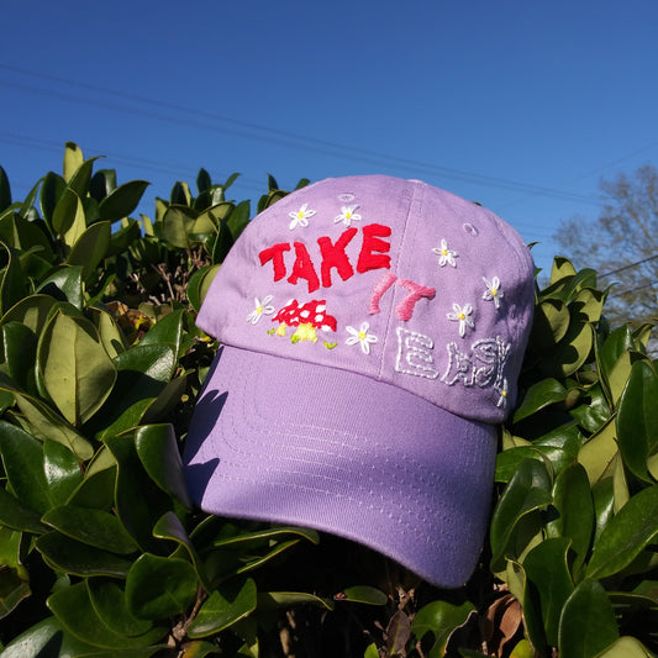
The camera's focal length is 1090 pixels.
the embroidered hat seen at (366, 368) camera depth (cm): 60.1
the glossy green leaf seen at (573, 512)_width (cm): 2.3
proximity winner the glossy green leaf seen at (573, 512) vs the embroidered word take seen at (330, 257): glossy green leaf
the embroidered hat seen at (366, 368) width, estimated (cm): 18.0
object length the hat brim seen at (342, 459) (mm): 161
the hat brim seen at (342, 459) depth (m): 0.564
